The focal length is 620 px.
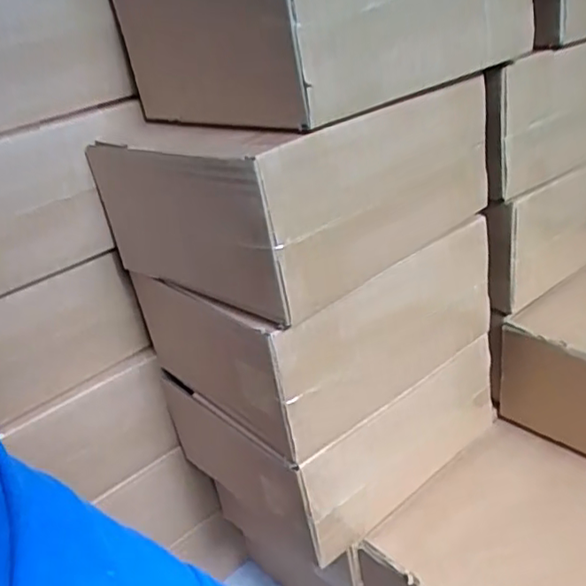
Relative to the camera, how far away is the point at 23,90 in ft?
1.756

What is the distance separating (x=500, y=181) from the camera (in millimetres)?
571

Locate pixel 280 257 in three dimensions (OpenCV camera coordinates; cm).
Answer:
(-0.8, -2.3, 40.8)

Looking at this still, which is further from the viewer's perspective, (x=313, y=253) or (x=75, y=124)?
(x=75, y=124)

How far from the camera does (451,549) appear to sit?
56.4 cm

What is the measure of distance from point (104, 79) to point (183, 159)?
174 mm

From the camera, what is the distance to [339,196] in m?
0.424

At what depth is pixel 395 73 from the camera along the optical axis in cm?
42.5

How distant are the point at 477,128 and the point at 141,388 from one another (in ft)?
1.364

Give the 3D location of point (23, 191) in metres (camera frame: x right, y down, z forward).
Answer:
(-0.229, -0.086, 0.529)

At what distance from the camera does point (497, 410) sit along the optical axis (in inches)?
27.54

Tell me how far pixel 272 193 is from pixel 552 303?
39.2 cm

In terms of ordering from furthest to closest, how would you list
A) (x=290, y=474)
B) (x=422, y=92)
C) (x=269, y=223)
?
(x=290, y=474)
(x=422, y=92)
(x=269, y=223)

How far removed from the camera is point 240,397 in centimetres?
54.3

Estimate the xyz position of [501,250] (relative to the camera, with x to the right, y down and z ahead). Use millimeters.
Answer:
(200, -40, 599)

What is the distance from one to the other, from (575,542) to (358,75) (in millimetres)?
441

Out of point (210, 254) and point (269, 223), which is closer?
point (269, 223)

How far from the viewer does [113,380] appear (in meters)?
0.639

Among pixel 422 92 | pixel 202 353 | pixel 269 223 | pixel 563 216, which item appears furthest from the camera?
pixel 563 216

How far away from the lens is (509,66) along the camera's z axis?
53.4 cm

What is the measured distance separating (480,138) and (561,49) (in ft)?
0.443

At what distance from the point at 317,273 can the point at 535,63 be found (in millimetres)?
296

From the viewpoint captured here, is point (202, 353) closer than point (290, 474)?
No
